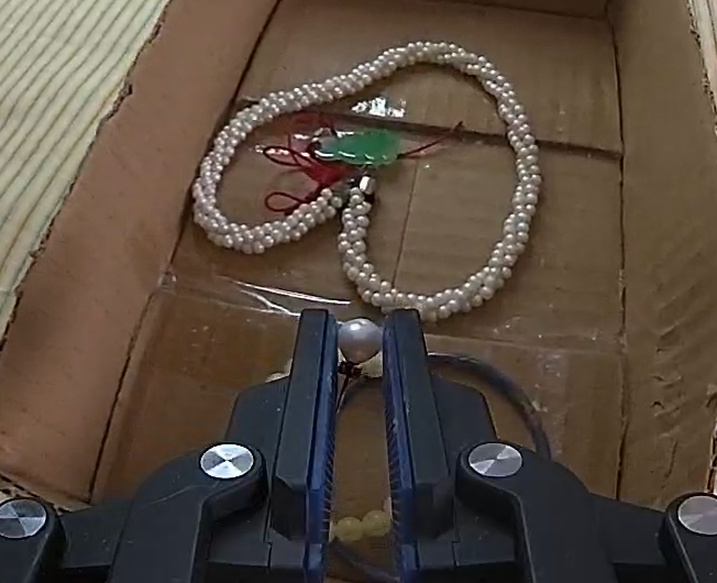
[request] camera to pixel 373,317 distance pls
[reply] approximately 213 mm
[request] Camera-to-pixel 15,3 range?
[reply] approximately 304 mm
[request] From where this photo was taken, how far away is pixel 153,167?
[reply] approximately 209 mm
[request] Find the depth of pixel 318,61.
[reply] approximately 264 mm
